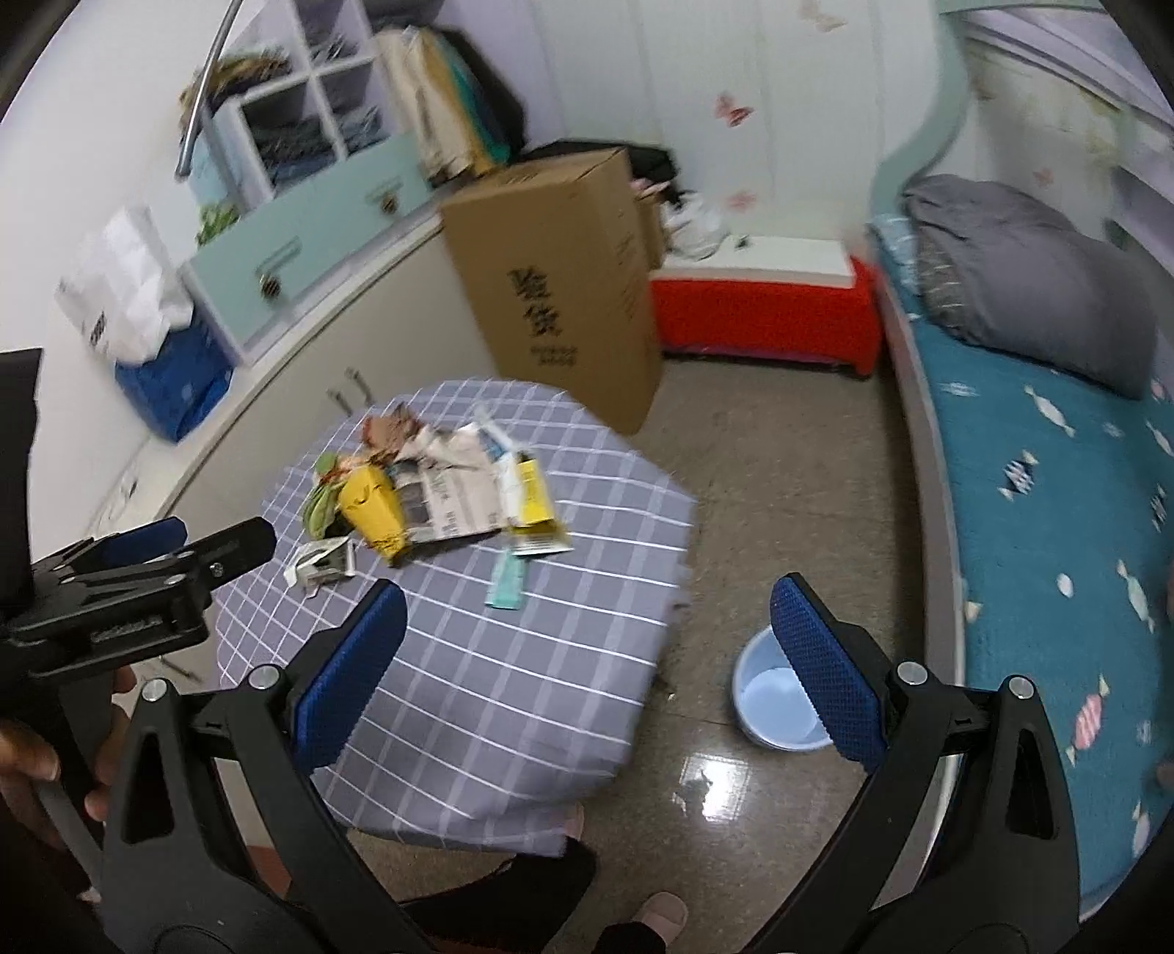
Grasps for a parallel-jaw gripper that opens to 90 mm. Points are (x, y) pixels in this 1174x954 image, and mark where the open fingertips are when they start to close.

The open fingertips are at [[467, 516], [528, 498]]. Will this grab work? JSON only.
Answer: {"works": false, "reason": "finger_hits_object"}

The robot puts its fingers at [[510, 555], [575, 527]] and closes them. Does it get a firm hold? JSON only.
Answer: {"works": false, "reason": "slips"}

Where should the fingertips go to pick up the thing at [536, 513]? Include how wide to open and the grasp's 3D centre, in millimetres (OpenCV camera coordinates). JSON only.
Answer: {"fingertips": [[500, 516], [560, 491]], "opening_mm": 61, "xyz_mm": [-57, 47, 413]}

